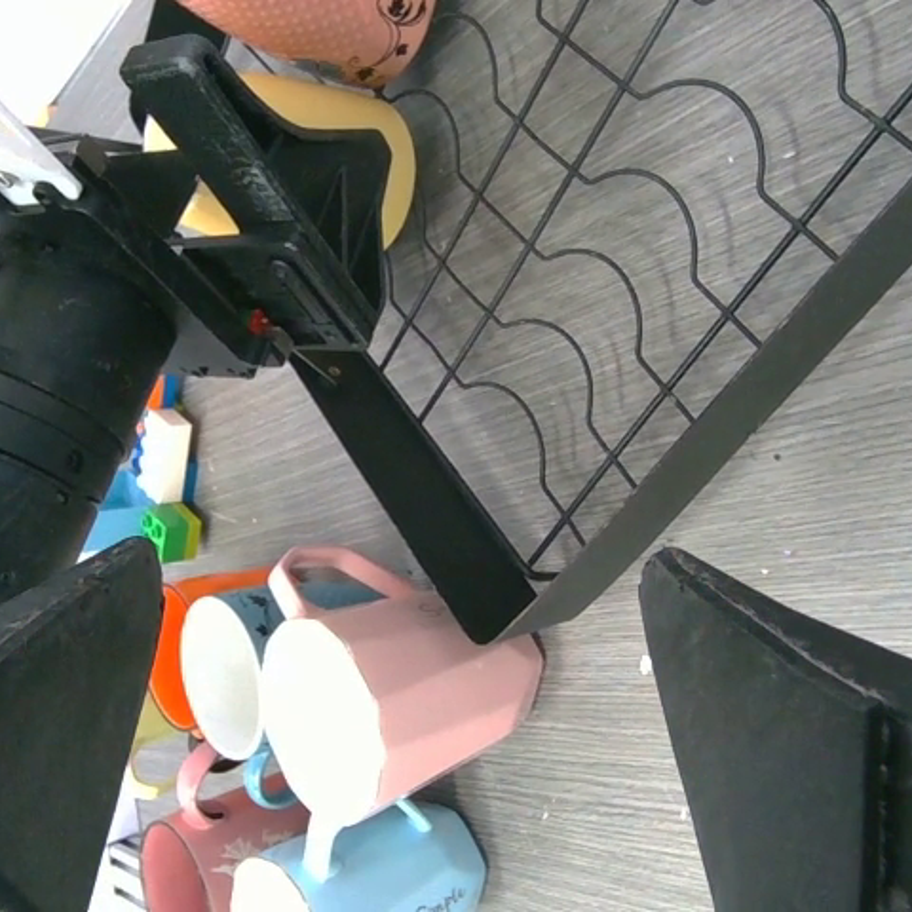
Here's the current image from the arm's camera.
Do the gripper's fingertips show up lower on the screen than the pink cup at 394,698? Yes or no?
no
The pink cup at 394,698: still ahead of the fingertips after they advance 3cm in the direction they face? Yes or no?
yes
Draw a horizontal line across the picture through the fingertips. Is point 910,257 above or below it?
above
